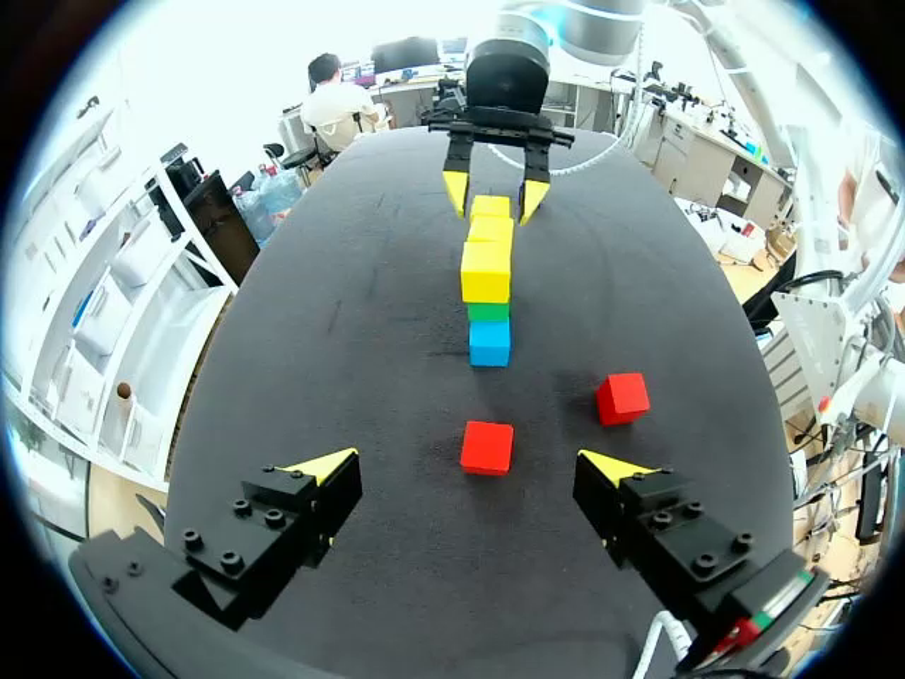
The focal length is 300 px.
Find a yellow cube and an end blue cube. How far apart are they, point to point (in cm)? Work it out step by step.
Yellow cube: pixel (485, 260), depth ~ 18.1 cm
End blue cube: pixel (488, 335), depth ~ 22.2 cm
Offset across the image ~ 4.6 cm
Depth offset = 22.2 - 18.1 = 4.1 cm
Distance = sqrt(offset across the image**2 + depth offset**2) = sqrt(4.6**2 + 4.1**2) = 6.2 cm
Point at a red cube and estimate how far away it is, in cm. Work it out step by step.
Pixel: (488, 442)
Opposite edges: (462, 446), (511, 451)
Apparent size = sqrt((511 - 462)**2 + (451 - 446)**2) = 49 px
True size ~ 3.1 cm
Depth = focal length * true size / apparent size = 300 * 3.1 / 49 = 19.0 cm
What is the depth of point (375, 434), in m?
0.215
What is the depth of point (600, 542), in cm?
16.1
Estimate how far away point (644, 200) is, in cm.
39.0
